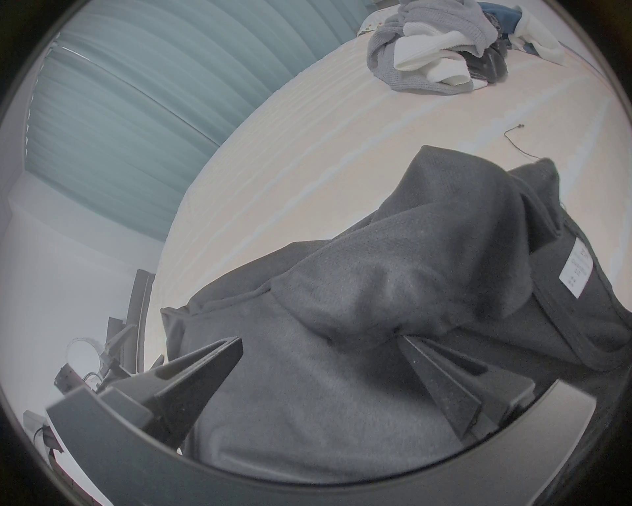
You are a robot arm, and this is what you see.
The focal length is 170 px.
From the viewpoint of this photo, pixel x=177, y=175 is 1.238 metres away.
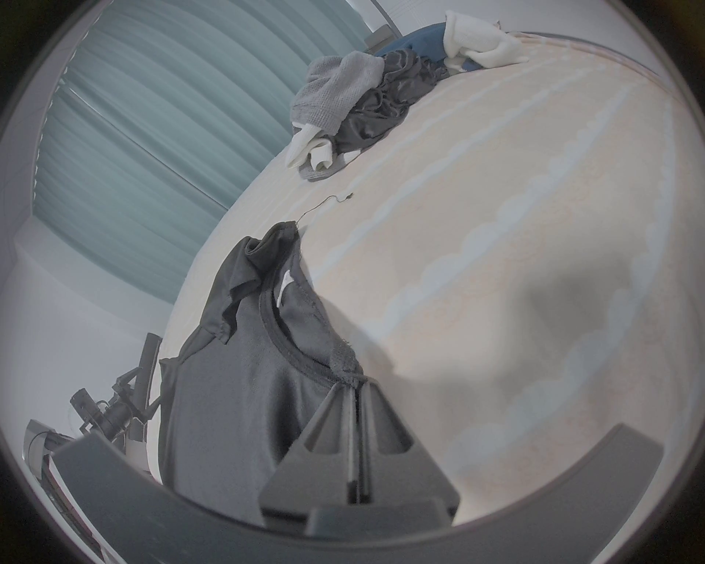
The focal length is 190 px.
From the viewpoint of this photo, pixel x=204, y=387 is 0.196 metres away.
